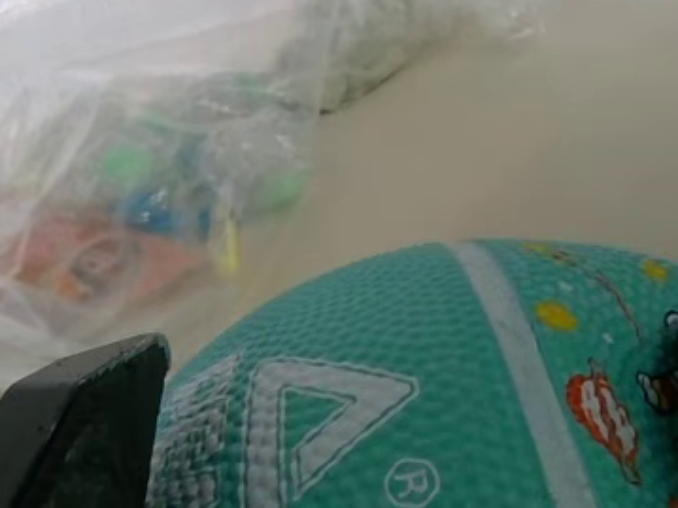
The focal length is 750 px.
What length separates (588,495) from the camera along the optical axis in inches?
3.06

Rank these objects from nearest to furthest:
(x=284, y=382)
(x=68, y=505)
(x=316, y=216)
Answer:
(x=68, y=505) → (x=284, y=382) → (x=316, y=216)

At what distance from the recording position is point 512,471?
0.259ft

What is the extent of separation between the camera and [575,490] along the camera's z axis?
3.07 inches

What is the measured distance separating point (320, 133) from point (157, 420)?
1.496ft

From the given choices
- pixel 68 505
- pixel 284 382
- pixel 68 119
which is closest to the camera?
pixel 68 505

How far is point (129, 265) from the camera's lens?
0.43m

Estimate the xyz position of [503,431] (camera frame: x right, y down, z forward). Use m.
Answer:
(0.019, 0.020, 0.083)

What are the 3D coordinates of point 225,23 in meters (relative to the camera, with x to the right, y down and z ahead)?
(-0.113, -0.231, 0.757)

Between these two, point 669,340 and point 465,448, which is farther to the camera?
point 669,340

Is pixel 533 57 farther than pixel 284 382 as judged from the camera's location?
Yes

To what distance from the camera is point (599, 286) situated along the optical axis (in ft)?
0.36

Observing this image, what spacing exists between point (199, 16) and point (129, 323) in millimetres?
441

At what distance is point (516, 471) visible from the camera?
3.11 inches

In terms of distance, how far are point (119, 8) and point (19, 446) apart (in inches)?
26.50

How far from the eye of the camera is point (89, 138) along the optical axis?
52.8cm

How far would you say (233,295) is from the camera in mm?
399

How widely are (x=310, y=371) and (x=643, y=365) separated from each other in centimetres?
4.4

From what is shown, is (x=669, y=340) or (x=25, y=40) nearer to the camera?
(x=669, y=340)

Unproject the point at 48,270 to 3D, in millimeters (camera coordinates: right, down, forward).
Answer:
(-168, 10, 432)

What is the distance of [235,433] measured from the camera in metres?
0.09

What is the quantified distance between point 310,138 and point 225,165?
0.232 feet

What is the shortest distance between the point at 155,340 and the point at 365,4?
56.0 centimetres
